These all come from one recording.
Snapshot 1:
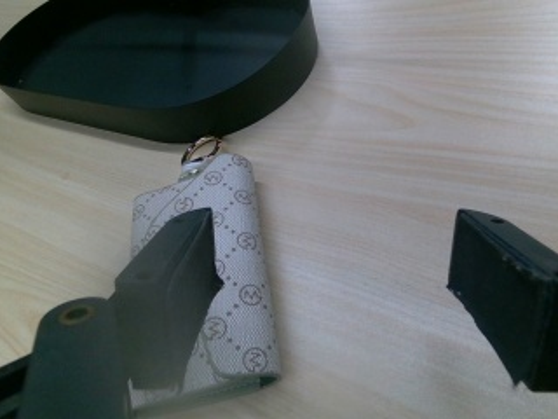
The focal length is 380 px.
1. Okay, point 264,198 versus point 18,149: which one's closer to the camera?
Point 264,198 sits closer.
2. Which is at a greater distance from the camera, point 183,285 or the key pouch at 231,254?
The key pouch at 231,254, by depth.
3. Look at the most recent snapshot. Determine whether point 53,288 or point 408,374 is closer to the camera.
It looks like point 408,374 is nearer.
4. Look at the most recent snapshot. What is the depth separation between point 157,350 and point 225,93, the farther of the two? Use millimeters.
by 141 mm
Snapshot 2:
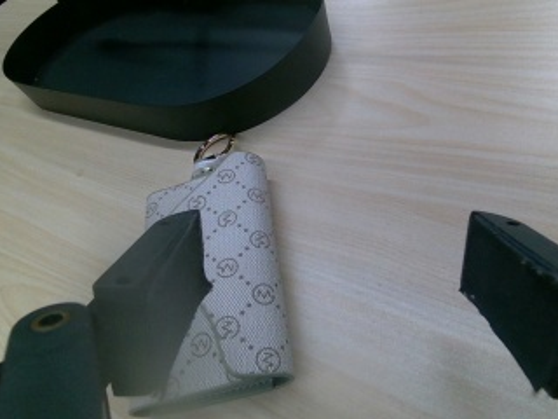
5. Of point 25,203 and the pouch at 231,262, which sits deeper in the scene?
Point 25,203.
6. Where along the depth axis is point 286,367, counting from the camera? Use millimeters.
About 131 mm from the camera.
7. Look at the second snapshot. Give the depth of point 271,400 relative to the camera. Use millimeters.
The camera is 143 mm from point 271,400.
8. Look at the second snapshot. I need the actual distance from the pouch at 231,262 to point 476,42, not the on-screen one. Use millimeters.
192 mm
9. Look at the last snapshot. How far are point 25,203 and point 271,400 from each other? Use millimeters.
I'd say 215 mm.
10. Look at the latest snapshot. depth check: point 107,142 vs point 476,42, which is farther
It would be point 107,142.
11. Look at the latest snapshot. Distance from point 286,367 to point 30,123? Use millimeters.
approx 305 mm
